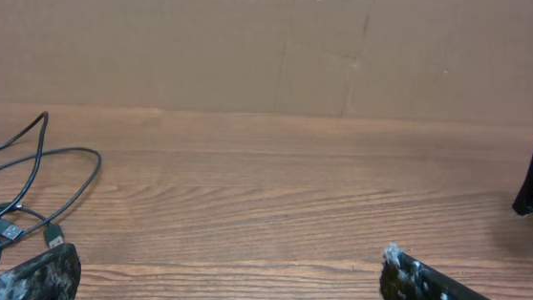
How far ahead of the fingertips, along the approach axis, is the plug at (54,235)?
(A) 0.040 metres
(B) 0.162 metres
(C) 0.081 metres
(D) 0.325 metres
(B) 0.162 metres
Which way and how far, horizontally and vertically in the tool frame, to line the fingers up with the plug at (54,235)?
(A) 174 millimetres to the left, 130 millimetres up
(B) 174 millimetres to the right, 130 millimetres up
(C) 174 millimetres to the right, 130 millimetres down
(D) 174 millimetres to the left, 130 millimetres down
(D) 174 millimetres to the left, 130 millimetres down
